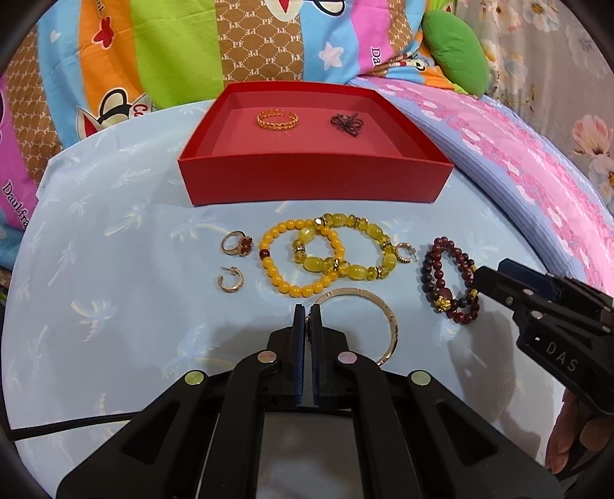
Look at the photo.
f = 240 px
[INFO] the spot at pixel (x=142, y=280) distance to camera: 14.8 centimeters
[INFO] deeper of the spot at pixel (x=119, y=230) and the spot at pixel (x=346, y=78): the spot at pixel (x=346, y=78)
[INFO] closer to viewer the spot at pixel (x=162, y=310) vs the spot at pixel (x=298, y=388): the spot at pixel (x=298, y=388)
